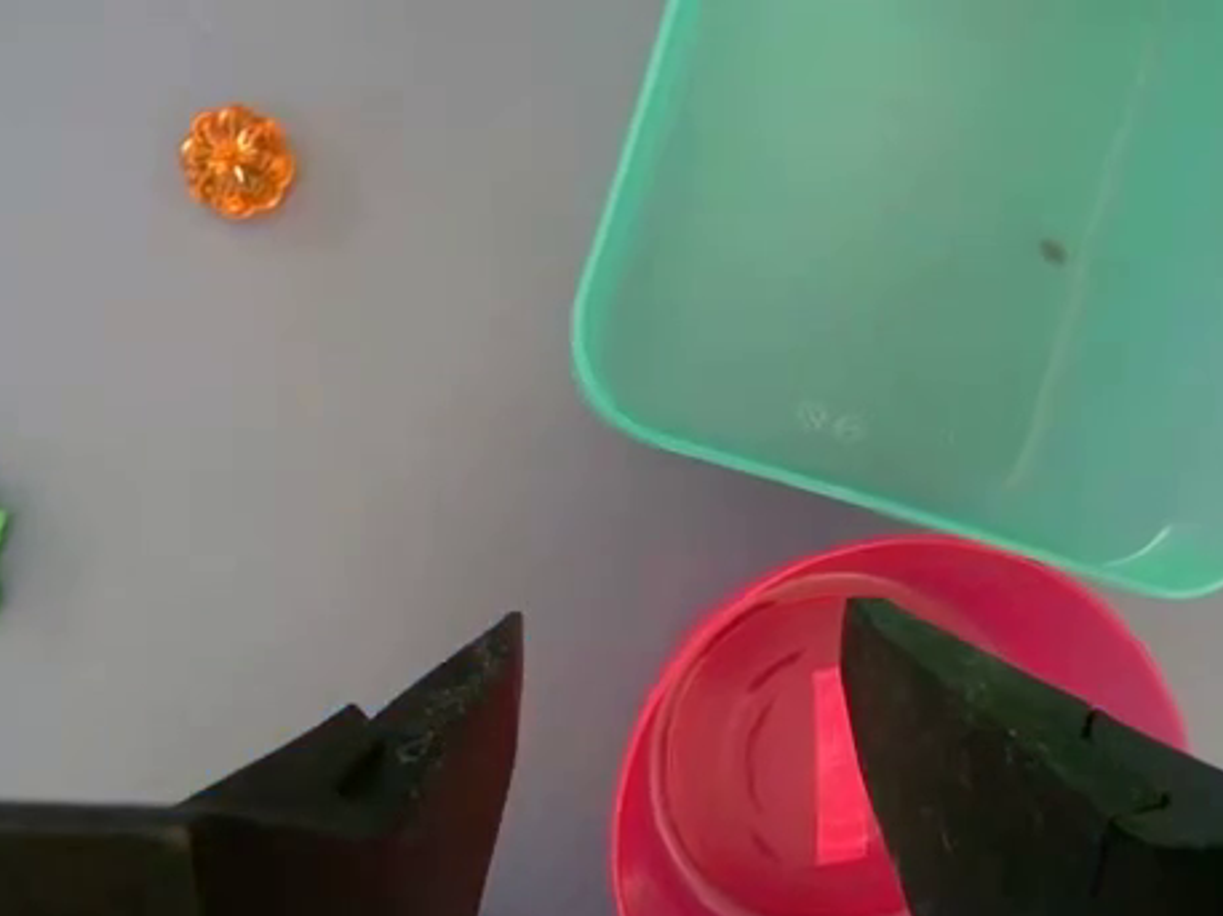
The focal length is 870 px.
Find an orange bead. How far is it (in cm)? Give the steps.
Location: (238, 158)
Endpoints: (220, 109), (256, 216)
Size in pixels = √((256 - 220)² + (216 - 109)²) = 113 px
Actual size ≈ 2.4 cm
Distance from the camera = focal length × actual size / size in pixels = 870 × 2.4 / 113 = 18.5 cm
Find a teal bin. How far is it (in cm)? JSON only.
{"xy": [975, 252], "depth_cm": 21.2}
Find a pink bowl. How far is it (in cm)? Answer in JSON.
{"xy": [749, 858], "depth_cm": 20.9}
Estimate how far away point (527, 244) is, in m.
0.203
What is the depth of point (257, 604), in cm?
20.2
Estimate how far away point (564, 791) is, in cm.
21.0
